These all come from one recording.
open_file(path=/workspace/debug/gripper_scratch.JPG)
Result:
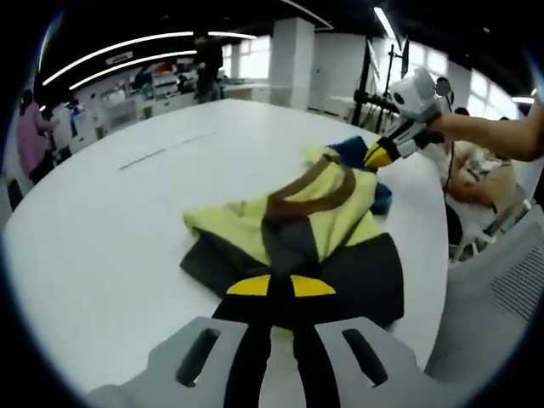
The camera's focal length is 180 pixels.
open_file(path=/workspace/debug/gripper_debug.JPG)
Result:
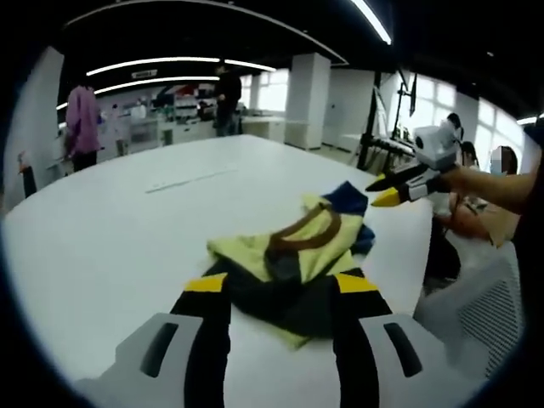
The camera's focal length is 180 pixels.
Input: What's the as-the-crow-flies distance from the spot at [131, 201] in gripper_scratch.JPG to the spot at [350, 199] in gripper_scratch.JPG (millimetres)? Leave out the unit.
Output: 308
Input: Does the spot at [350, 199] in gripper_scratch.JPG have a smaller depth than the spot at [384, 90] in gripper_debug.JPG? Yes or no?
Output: Yes.
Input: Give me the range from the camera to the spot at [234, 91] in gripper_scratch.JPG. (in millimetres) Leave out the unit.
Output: 2400
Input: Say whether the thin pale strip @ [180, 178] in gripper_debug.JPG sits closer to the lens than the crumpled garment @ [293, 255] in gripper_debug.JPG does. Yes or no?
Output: No.
